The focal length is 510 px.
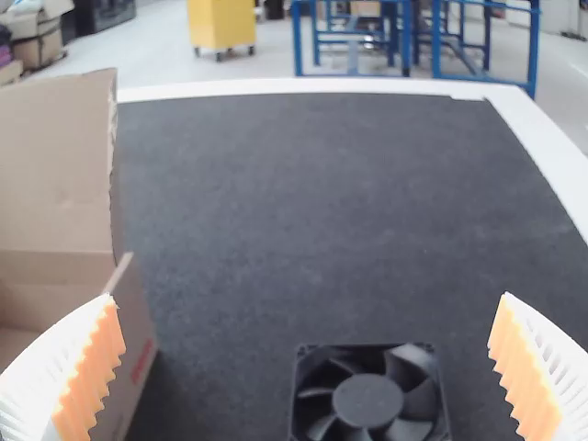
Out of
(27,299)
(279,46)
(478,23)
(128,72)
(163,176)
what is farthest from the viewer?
(478,23)

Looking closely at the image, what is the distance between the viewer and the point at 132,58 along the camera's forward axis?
543.0 centimetres

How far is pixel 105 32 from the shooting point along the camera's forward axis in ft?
22.968

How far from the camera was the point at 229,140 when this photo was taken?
74.7cm

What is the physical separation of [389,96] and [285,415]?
28.60 inches

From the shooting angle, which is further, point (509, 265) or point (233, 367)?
point (509, 265)

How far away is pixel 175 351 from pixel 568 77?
211.78 inches

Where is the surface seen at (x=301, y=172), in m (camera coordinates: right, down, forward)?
(0.001, -0.074, 0.630)

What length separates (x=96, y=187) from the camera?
307 millimetres

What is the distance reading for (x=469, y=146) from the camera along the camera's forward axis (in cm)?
68.7

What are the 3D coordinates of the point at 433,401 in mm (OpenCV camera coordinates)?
(80, 103, 284)

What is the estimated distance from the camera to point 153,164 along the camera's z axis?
2.233ft

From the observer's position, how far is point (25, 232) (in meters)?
0.330

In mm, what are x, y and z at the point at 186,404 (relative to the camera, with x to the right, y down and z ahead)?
(-78, 118, 320)

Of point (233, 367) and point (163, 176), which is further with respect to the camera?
point (163, 176)

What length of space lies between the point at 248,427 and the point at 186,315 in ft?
0.427

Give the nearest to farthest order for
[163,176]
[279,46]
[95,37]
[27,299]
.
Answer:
1. [27,299]
2. [163,176]
3. [279,46]
4. [95,37]

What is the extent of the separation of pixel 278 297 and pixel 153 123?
0.550 metres

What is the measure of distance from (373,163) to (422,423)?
0.424 m

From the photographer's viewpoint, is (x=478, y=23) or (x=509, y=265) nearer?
(x=509, y=265)

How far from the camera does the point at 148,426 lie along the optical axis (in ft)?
0.990

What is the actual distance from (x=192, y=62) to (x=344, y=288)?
4.897 metres

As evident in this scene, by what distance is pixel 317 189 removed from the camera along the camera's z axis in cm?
58.8
